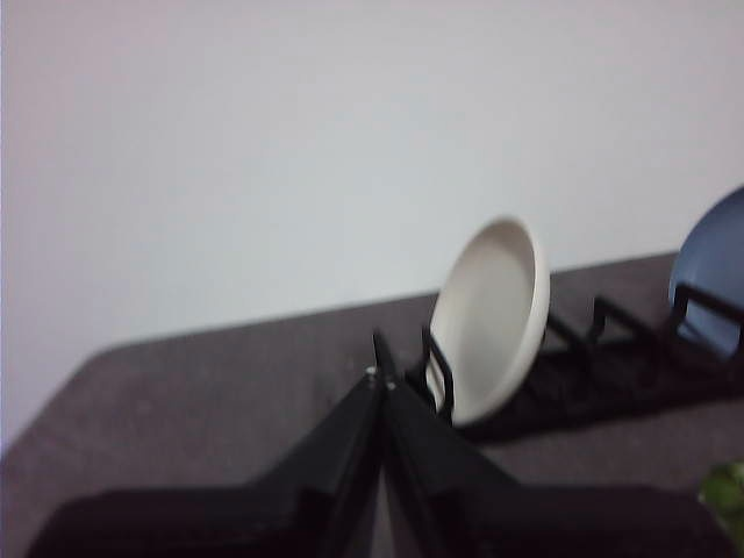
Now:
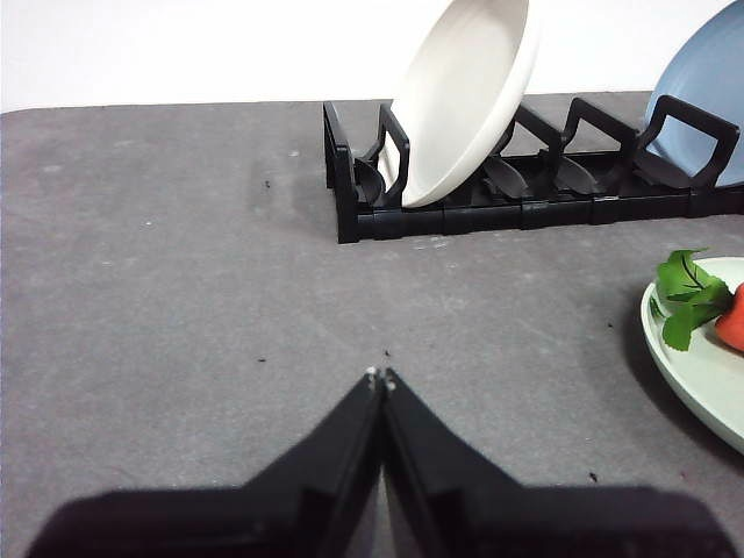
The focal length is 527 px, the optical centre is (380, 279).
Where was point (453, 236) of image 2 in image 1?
[504, 444]
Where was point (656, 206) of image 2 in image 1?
[696, 394]
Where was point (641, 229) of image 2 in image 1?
[686, 420]
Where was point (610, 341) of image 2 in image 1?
out of view
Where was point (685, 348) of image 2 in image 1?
out of view
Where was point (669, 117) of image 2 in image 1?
[691, 301]
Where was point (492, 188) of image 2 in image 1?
[534, 394]
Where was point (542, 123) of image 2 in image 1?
[568, 331]
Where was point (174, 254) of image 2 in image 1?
hidden
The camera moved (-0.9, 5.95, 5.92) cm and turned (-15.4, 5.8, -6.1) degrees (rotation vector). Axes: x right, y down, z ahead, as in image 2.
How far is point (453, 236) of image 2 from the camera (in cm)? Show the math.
Same point in image 1: (504, 444)
Lens distortion: small
Corrected for the turn = (504, 444) rotated by (15.4, -5.8, 6.1) degrees = (434, 305)
Parallax in y = 305 − 236 = 69 px
Pixels from centre = 305 − 279 = 26 px
Depth = (focal length × move down − pixels from centre × move ahead) ÷ parallax = (527 × 5.95 − 26 × 5.92) ÷ 69 = (3135.65 − 153.92) ÷ 69 = 2981.73 ÷ 69 = 43.2 cm
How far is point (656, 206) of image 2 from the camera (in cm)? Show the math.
Same point in image 1: (696, 394)
Lens distortion: small
Corrected for the turn = (696, 394) rotated by (15.4, -5.8, 6.1) degrees = (614, 276)
Parallax in y = 276 − 206 = 70 px
Pixels from centre = 276 − 279 = -3 px
Depth = (focal length × move down − pixels from centre × move ahead) ÷ parallax = (527 × 5.95 − (-3) × 5.92) ÷ 70 = (3135.65 − (-17.76)) ÷ 70 = 3153.41 ÷ 70 = 45.0 cm
